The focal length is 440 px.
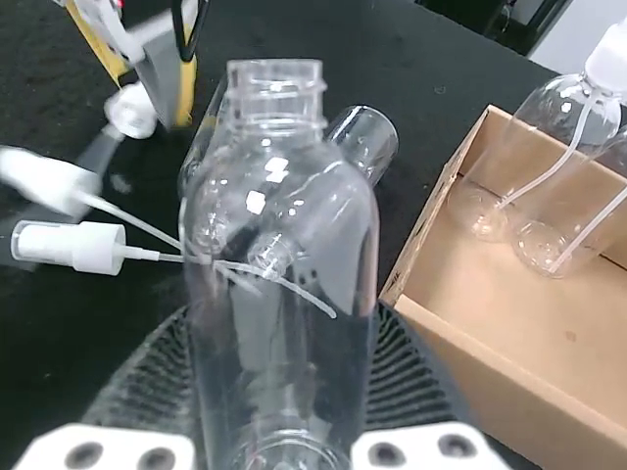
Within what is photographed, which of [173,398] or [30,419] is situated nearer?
[173,398]

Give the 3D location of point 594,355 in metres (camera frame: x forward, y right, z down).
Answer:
(0.257, 0.165, 0.073)

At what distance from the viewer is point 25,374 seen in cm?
19.3

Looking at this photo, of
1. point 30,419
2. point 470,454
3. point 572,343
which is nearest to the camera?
point 470,454

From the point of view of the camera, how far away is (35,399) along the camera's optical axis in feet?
0.62

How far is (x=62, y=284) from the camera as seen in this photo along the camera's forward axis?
0.707 ft

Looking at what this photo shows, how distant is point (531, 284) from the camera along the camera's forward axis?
27.8 centimetres

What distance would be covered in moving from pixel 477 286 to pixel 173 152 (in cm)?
20.2

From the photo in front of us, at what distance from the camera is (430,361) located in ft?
0.32

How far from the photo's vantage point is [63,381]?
0.19 metres

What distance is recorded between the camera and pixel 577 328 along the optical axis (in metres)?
0.27

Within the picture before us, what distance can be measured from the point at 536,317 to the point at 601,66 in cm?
14.1

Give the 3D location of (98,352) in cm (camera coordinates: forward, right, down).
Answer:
(20.3, -9.6, 5.6)

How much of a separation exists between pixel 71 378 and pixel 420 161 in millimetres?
262

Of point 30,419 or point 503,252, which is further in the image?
point 503,252

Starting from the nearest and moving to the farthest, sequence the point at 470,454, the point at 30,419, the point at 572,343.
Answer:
the point at 470,454 → the point at 30,419 → the point at 572,343

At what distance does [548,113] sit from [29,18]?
1.145 feet

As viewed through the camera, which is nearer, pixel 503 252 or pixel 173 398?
pixel 173 398

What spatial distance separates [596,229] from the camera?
271 mm

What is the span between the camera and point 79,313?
210mm

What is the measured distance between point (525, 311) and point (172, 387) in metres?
0.23

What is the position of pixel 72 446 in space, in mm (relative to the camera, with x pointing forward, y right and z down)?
(73, -38, 36)

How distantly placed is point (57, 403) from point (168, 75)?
0.15 meters
